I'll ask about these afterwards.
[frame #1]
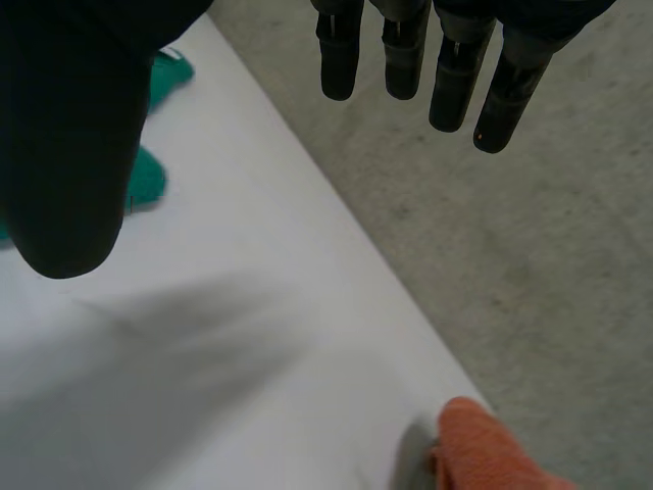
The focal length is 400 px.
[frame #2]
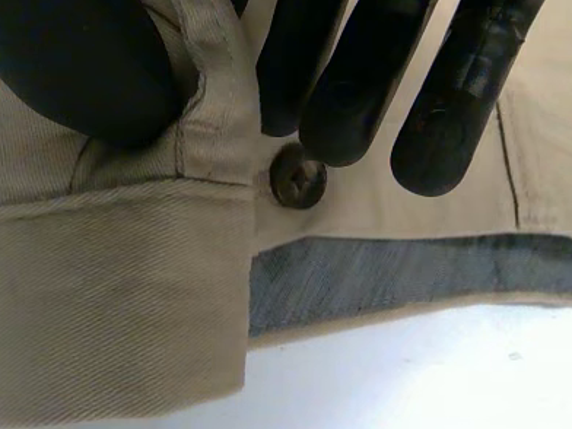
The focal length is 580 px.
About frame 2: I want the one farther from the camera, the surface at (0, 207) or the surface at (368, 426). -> The surface at (368, 426) is further.
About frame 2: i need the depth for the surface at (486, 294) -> I'd estimate 0.211 m.
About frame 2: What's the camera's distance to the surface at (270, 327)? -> Somewhere near 0.166 m.
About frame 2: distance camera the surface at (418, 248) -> I'd say 0.199 m.
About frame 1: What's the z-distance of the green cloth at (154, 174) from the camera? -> That's 0.302 m.
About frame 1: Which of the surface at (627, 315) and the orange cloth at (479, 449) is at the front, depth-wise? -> The orange cloth at (479, 449) is closer to the camera.
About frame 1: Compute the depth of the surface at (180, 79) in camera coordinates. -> 0.486 m.
